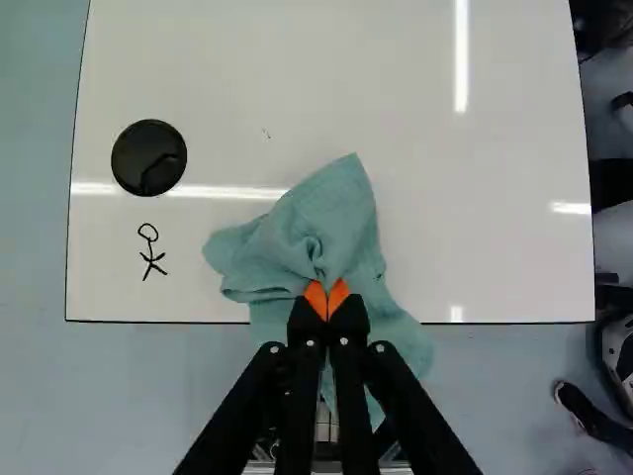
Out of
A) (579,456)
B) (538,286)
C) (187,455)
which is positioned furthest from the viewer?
(579,456)

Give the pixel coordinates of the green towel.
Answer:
(330, 223)

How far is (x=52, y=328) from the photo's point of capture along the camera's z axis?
1029mm

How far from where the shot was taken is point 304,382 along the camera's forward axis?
106 millimetres

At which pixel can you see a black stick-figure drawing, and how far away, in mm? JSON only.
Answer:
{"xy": [151, 251], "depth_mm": 270}

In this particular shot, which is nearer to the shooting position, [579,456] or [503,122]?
[503,122]

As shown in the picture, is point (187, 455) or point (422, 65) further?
point (422, 65)

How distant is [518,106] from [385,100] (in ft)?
0.50

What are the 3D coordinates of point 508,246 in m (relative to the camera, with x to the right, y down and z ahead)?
(0.204, 0.001, 0.261)

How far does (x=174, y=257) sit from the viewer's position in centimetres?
27.0

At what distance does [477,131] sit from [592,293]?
8.88 inches

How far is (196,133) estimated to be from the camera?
0.896 feet

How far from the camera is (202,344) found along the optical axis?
3.350ft

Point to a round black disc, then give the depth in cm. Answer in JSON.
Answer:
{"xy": [147, 159], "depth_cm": 27.1}

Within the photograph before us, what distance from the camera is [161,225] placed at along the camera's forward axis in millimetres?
271

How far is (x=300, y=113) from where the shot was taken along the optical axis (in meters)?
0.27

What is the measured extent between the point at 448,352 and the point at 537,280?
36.20 inches

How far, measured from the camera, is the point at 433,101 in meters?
0.27

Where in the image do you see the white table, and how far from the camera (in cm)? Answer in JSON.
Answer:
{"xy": [396, 99], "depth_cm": 27.0}

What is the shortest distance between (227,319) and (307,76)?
0.29 m

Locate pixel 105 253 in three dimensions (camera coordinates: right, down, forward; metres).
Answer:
(-0.254, 0.009, 0.270)
